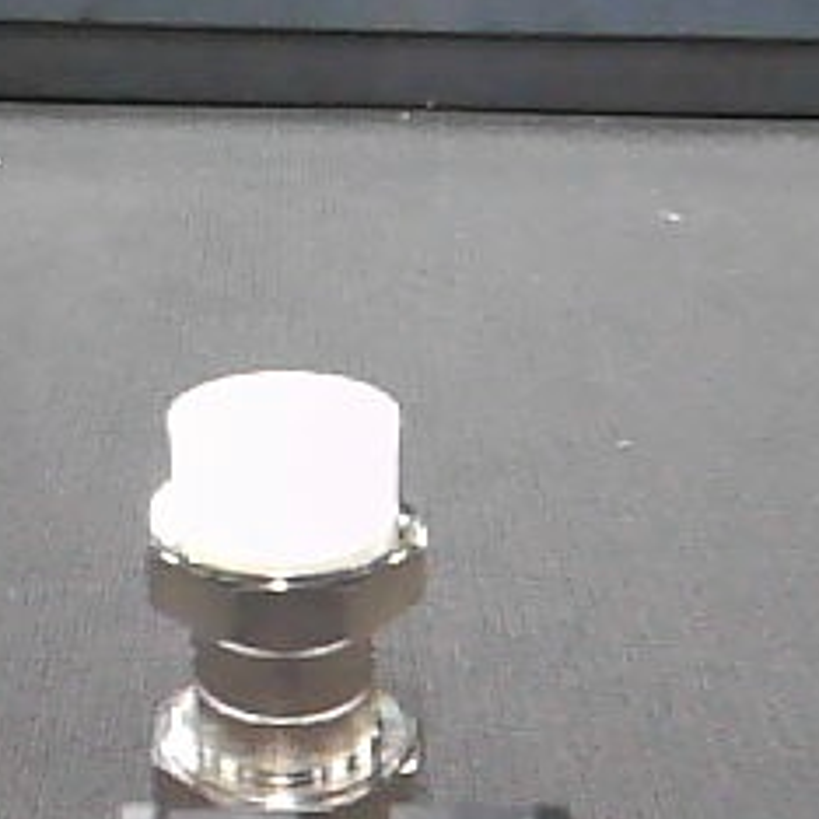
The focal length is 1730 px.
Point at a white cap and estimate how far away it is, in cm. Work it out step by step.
Position in the image: (285, 453)
Edge pixels: (173, 474), (397, 474)
Span in the image = 397 - 173 = 224 px
Real span: about 3.8 cm
Depth = focal length * real span / span in the image = 1730 * 3.8 / 224 = 29.3 cm
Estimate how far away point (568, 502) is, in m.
0.481
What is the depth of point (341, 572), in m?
0.283
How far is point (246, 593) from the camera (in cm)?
28.1
